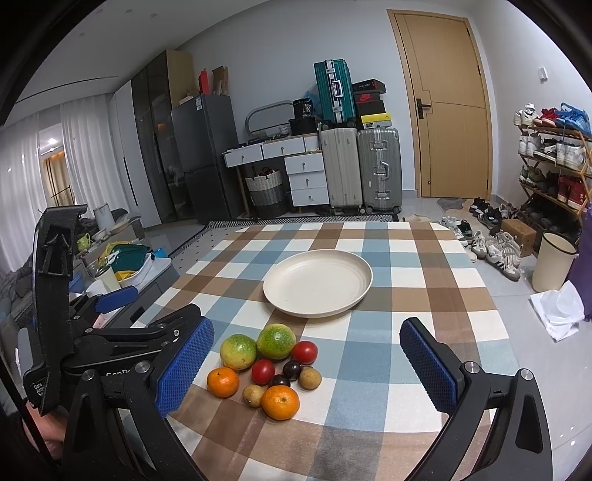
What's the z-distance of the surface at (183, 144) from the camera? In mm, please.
It's roughly 1999 millimetres from the lens.
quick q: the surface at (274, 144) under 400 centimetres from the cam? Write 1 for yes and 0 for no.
1
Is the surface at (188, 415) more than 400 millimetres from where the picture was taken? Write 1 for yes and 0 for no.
0
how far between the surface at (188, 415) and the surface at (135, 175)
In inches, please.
~139.6 inches
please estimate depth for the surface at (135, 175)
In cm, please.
The camera is 246.9 centimetres from the surface at (135, 175).
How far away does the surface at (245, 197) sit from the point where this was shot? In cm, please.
I'd estimate 231.9 centimetres.
